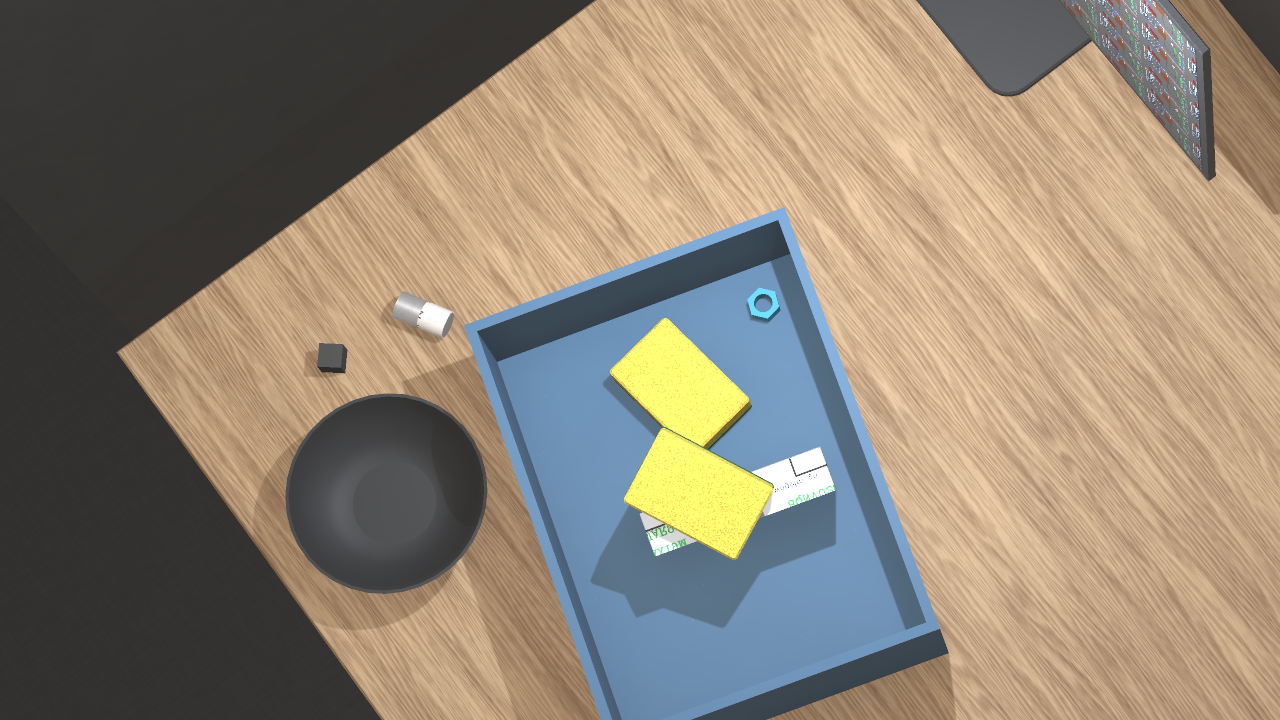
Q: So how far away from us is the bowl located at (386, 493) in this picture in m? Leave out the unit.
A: 4.45
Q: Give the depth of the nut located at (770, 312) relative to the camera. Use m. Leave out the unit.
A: 4.43
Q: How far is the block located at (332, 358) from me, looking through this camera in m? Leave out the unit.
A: 4.47
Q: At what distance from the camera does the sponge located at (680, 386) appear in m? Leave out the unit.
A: 4.41
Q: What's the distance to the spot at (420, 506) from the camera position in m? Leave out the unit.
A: 4.44
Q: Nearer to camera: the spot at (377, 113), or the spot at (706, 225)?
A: spot at (706, 225)
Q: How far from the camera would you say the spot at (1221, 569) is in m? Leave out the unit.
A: 4.34
